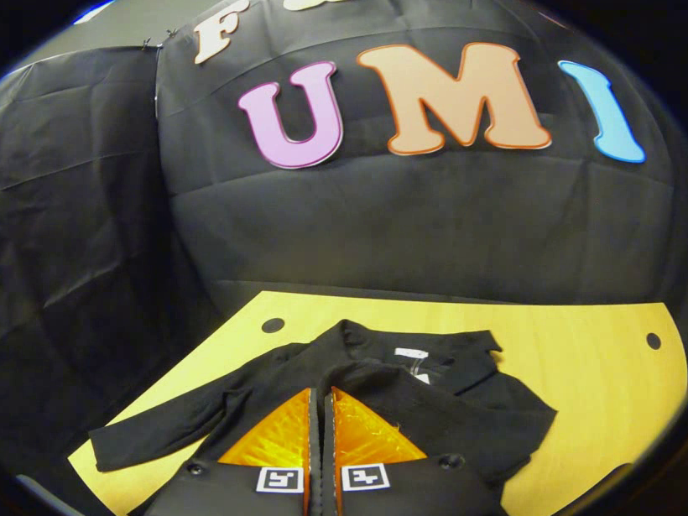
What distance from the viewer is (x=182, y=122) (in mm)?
720

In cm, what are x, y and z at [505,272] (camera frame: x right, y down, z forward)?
(36.8, 2.2, 55.4)

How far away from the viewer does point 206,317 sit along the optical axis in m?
1.035

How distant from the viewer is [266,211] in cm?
75.5

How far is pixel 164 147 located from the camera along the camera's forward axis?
799mm

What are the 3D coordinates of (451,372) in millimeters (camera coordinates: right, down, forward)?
(158, 175, 339)

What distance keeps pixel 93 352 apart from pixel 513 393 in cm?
113.2

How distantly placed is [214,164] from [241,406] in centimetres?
76.3

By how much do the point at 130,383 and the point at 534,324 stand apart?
1.255 meters

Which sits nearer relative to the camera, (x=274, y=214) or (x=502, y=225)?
(x=502, y=225)

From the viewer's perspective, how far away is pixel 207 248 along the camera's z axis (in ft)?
3.038

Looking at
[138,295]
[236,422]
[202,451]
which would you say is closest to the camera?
[202,451]

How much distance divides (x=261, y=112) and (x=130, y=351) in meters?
1.008

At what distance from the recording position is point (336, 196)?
26.00 inches

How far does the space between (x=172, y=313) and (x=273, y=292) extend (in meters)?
0.512

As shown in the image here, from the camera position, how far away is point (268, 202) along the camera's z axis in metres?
0.738

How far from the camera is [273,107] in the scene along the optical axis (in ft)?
1.981

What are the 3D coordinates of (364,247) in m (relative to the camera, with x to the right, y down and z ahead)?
(0.052, -0.032, 0.688)

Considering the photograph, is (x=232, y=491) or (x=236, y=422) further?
(x=236, y=422)

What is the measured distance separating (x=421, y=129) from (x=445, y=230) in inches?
9.91

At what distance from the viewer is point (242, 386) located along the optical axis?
1.262 feet

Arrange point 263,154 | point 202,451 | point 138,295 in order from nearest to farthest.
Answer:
point 202,451, point 263,154, point 138,295

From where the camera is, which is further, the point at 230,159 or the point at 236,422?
the point at 230,159
